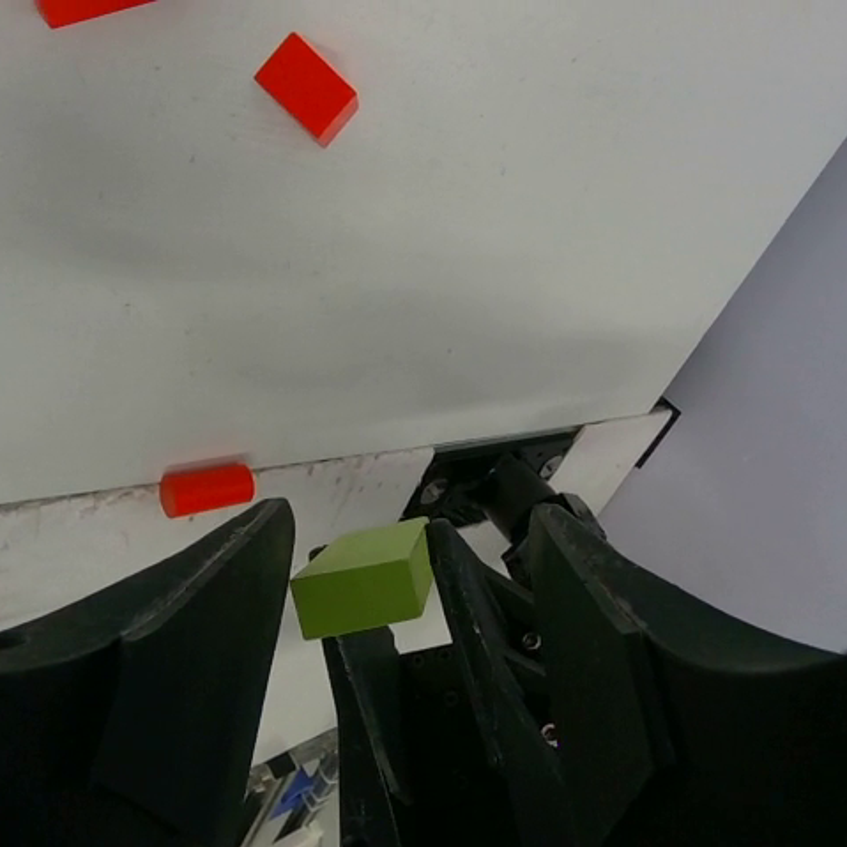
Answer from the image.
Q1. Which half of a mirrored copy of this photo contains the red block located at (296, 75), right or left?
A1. right

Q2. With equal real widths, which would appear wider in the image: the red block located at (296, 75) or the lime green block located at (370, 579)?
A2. the lime green block

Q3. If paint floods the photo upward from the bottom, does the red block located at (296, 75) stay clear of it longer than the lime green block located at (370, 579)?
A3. yes

